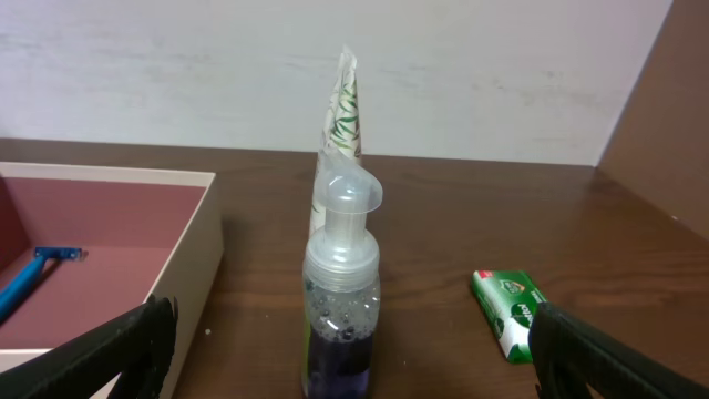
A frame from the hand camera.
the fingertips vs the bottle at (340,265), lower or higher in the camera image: lower
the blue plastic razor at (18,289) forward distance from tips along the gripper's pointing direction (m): 0.163
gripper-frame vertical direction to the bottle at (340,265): down
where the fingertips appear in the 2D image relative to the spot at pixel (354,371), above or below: above
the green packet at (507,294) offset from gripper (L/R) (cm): 13.8 right
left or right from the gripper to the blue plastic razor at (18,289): left
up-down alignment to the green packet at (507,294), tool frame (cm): 13.8 down
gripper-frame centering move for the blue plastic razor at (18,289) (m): 0.277 left, then 0.120 down
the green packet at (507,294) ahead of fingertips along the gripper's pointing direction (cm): 18.3
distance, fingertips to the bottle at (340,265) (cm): 8.9
